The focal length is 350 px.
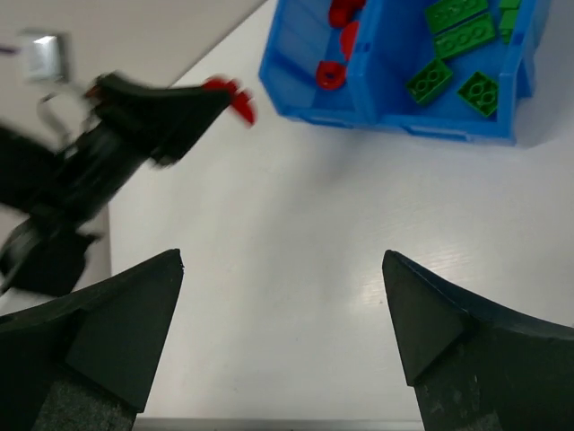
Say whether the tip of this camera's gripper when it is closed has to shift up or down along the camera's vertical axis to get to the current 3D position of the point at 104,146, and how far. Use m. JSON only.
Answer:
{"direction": "up", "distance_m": 0.081}

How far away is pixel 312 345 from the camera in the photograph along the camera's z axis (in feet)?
1.63

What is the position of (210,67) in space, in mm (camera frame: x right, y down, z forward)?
(-173, -296, 716)

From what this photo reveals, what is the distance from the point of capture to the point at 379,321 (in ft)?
1.44

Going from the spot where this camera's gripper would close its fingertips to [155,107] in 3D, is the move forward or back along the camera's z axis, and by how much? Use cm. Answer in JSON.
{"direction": "forward", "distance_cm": 17.5}

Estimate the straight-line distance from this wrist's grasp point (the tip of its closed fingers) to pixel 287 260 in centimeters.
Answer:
39.5

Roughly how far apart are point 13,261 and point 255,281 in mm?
328

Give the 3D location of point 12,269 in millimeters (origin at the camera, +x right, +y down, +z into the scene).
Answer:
(-258, 52, 317)

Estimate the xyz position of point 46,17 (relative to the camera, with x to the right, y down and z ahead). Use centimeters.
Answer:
(-42.0, -33.0, 58.9)

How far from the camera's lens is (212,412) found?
0.61 m

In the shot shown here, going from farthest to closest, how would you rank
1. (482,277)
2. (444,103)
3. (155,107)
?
(444,103) → (482,277) → (155,107)

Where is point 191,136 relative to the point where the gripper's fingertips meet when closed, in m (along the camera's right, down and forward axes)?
(-0.096, -0.094, 0.195)

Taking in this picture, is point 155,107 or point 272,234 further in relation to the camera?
point 272,234

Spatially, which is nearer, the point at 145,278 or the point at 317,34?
the point at 145,278

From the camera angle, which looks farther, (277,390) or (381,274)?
(277,390)

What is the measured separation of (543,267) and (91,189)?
449mm

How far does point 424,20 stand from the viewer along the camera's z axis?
1.400 ft

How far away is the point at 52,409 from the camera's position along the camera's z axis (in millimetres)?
73

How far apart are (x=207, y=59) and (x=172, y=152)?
467mm

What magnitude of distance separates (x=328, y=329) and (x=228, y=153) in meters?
0.36

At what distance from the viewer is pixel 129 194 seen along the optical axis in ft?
2.86

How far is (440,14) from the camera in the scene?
415 millimetres

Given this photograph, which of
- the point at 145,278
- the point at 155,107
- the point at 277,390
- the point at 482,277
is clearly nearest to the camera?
the point at 145,278

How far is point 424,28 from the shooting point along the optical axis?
1.414 ft

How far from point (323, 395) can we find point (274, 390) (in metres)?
0.09

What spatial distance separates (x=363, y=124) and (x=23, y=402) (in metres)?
0.41

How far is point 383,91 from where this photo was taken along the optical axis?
1.308 feet
